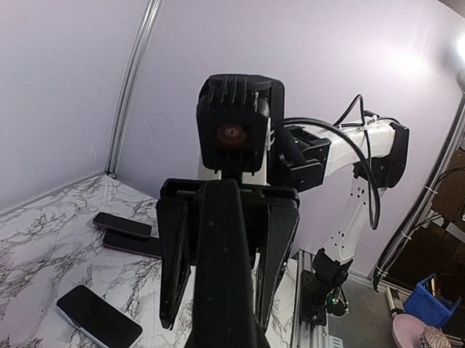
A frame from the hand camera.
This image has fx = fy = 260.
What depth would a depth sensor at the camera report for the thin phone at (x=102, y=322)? 13.9 in
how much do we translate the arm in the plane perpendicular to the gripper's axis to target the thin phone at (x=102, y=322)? 7.9 in to the left, then 10.1 in down
